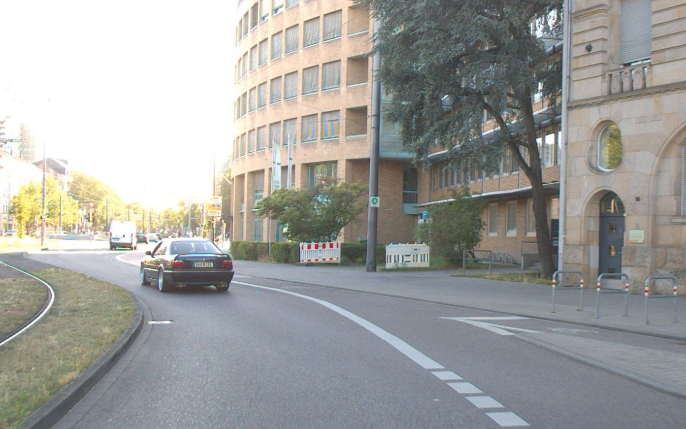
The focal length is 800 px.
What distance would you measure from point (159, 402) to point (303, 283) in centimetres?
1779

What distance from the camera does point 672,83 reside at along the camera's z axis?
2137 centimetres

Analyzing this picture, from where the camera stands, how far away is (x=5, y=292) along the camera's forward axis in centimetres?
1944

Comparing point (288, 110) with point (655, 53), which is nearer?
point (655, 53)

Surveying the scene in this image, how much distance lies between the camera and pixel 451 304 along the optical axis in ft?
60.0

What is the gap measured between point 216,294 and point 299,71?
4397cm

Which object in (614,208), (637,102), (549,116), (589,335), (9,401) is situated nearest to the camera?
(9,401)

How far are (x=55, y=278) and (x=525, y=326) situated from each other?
1668cm

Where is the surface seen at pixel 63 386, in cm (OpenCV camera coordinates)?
(-256, 150, 739)

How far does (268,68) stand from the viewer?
67494 mm

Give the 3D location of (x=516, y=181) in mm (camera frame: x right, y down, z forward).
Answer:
(8978, -1600, 40724)

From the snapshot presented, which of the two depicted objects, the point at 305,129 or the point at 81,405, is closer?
the point at 81,405

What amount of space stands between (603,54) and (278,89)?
44.7 metres

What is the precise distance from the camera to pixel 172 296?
19824mm

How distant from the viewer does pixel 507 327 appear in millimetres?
12945

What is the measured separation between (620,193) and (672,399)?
16640mm

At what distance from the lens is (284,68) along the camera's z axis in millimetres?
64942

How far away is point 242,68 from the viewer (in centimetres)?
7484

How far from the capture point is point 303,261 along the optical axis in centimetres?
3987

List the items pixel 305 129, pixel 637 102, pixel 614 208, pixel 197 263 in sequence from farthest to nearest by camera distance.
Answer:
pixel 305 129 → pixel 614 208 → pixel 637 102 → pixel 197 263

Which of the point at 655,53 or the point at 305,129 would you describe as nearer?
the point at 655,53

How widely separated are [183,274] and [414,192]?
45.9m

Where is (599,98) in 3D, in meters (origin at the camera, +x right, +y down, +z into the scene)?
(7.68, -3.30, 23.55)
